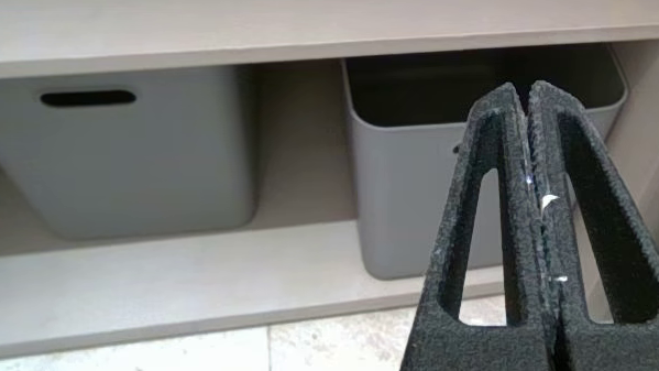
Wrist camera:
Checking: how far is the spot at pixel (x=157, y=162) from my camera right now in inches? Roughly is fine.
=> approx. 30 inches
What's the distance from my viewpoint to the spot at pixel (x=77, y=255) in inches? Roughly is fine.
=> approx. 35 inches
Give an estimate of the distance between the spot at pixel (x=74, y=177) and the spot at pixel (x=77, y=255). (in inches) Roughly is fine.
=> approx. 5 inches
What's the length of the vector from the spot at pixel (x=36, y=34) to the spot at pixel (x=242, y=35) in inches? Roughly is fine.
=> approx. 5 inches
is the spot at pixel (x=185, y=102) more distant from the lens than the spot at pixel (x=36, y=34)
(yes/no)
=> yes
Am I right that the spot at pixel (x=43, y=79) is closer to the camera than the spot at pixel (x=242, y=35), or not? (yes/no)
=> no
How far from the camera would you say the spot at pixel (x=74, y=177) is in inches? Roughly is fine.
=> approx. 31 inches
